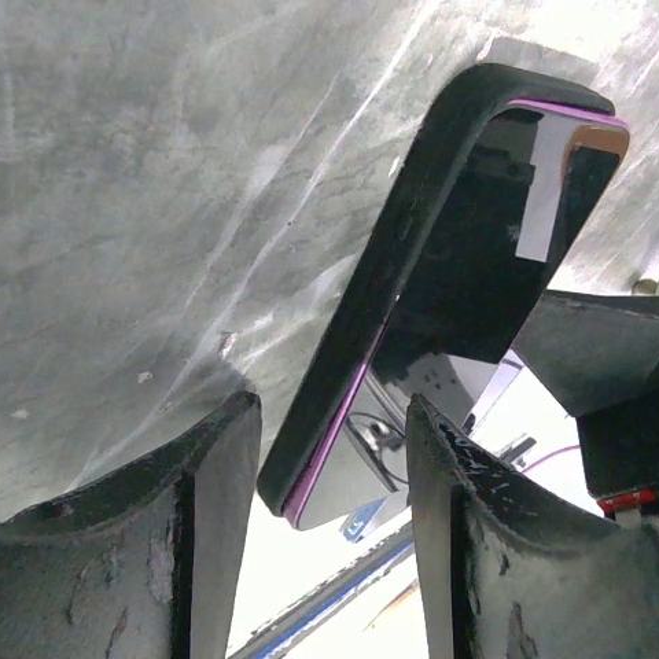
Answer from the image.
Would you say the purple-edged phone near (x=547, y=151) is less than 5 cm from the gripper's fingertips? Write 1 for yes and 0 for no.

0

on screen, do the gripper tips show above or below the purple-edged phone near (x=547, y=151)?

below

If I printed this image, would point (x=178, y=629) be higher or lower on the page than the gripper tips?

lower

